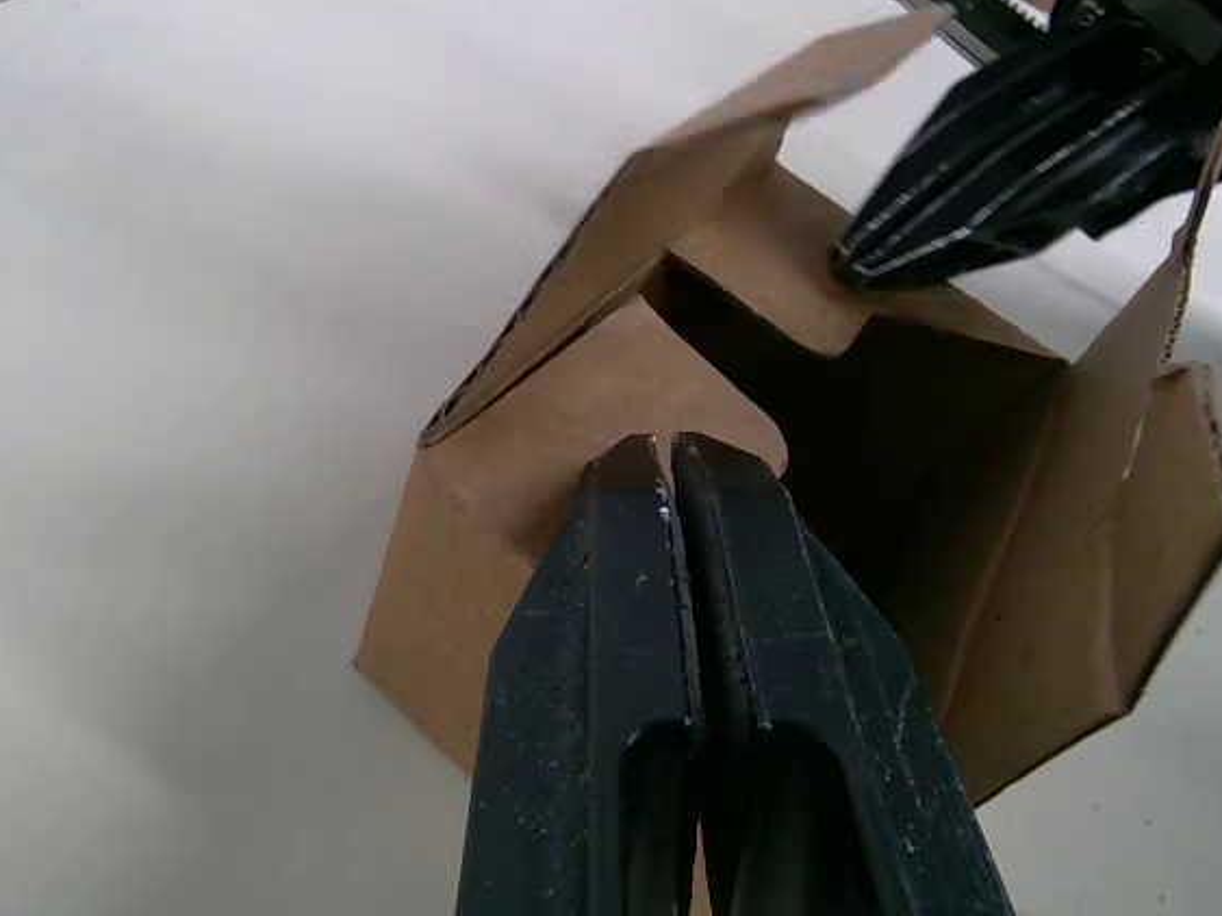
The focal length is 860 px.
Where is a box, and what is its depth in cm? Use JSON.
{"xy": [990, 552], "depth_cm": 11.9}
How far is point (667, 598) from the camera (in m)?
0.065
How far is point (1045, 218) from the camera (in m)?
0.139
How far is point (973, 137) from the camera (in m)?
0.144
